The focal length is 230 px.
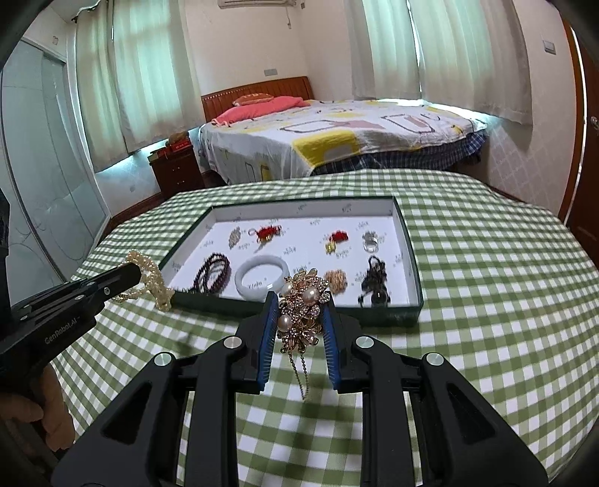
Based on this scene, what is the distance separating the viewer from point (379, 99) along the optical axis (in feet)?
5.458

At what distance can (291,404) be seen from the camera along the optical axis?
160 mm

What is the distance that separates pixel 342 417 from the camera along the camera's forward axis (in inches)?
5.64

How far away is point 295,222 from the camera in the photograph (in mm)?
381

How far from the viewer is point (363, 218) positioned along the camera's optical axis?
0.359 metres

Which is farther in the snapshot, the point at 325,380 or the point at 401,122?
the point at 401,122

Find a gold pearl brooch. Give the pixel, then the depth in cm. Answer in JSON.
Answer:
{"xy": [301, 311], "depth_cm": 11.1}

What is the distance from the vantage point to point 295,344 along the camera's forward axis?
0.112m

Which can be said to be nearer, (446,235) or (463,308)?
(463,308)

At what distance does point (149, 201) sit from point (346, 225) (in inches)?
101.89

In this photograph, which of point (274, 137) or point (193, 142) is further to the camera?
point (193, 142)

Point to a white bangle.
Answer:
(262, 277)

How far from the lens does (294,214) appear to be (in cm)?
39.2

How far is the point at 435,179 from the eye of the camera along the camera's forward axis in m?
0.481

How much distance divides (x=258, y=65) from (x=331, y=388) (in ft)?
9.924

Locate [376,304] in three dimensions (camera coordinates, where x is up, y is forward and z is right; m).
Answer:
(-0.064, 0.222, 0.078)

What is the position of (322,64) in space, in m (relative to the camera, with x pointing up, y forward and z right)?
(2.069, 2.107, 0.269)

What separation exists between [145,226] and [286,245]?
0.424 meters

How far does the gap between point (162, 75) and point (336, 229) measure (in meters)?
2.601
